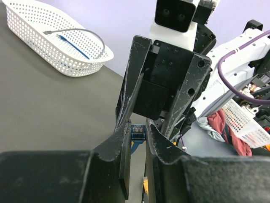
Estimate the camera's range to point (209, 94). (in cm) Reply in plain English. The estimated depth of point (209, 94) from the camera is 43.8cm.
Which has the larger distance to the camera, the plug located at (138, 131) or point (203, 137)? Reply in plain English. Looking at the plug located at (138, 131) and point (203, 137), the one further back is point (203, 137).
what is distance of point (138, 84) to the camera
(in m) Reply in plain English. Point (138, 84) has a depth from the camera of 0.186m.
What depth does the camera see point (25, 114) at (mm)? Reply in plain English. Point (25, 114) lies at roughly 348mm from the camera.
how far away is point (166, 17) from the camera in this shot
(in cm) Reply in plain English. From the lens, point (166, 17) is about 18.7cm away.
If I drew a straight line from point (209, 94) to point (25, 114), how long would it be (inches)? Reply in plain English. The 3D distance between point (209, 94) and point (25, 114) comes to 17.4in.
